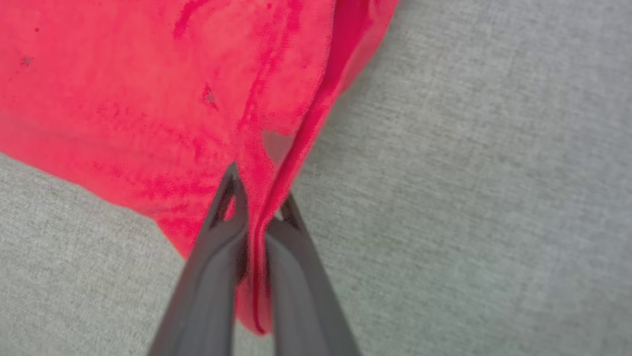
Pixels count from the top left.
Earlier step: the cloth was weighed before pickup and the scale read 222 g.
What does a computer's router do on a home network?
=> Directs data between devices and the internet
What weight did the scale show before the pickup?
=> The scale showed 222 g.
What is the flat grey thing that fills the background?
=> It is a plain grey surface with a fine, speckled texture.
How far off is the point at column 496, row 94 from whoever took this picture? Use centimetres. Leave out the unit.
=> 13.9
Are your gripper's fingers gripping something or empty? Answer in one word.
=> Gripping
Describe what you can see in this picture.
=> A gripper's dark fingers are pinching a bright red piece of fabric over a plain grey surface.
